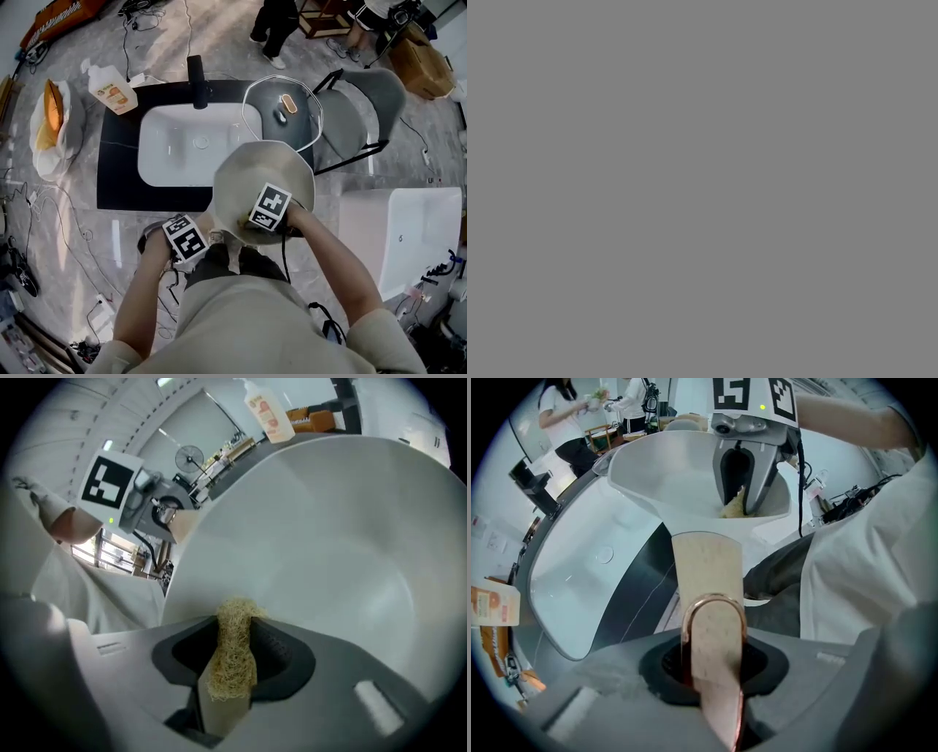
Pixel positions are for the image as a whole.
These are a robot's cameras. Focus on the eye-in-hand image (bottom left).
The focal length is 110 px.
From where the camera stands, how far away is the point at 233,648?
3.50 inches

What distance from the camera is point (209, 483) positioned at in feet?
9.005

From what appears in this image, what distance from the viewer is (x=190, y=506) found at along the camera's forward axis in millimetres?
175

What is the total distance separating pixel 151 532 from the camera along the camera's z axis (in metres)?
0.149

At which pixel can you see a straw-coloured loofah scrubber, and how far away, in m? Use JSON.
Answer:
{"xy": [233, 645], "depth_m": 0.090}

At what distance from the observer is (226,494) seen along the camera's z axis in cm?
10.3

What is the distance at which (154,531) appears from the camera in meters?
0.151

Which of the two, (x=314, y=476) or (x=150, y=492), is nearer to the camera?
(x=314, y=476)

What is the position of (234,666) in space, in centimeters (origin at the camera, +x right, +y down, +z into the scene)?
(-0.1, 10.0, 8.4)

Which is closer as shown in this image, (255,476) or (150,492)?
(255,476)

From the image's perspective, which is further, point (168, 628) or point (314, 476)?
point (314, 476)

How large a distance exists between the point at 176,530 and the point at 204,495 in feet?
10.258

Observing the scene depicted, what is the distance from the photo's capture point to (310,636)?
0.052 metres

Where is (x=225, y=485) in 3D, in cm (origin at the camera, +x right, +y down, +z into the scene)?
(-3.8, -29.8, 36.6)

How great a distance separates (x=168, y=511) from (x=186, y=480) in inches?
135.90

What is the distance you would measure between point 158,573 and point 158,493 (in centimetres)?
334.3

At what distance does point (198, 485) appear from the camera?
250.9 centimetres

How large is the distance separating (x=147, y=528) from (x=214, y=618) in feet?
0.551
